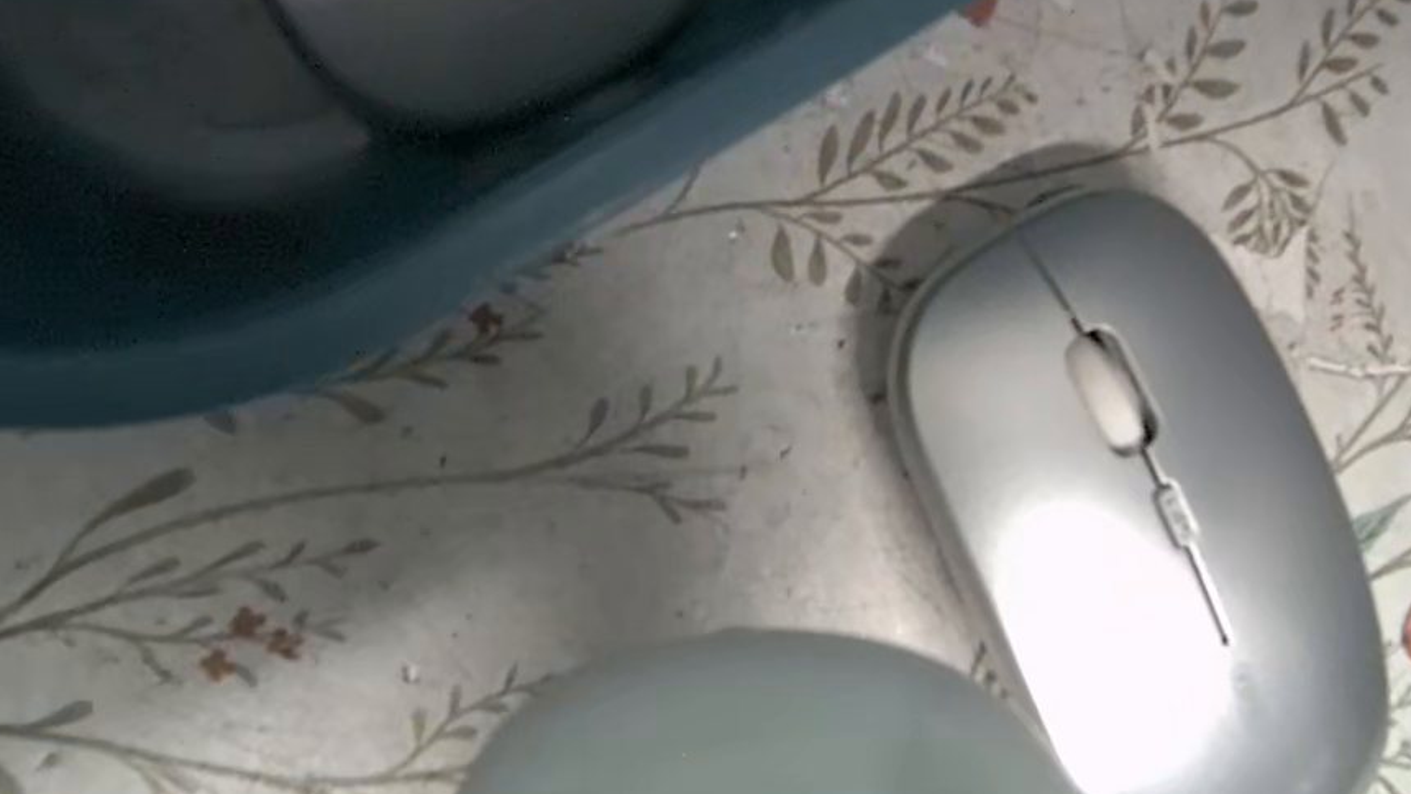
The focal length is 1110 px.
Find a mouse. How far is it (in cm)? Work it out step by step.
Location: (1116, 463)
Edges: (988, 634), (1329, 461)
Size in pixels = √((1329 - 988)² + (634 - 461)²) = 382 px
True size ≈ 5.6 cm
Depth = focal length × true size / size in pixels = 1110 × 5.6 / 382 = 16.3 cm
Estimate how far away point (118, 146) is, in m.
0.133
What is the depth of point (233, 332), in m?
0.081
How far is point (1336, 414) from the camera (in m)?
0.185
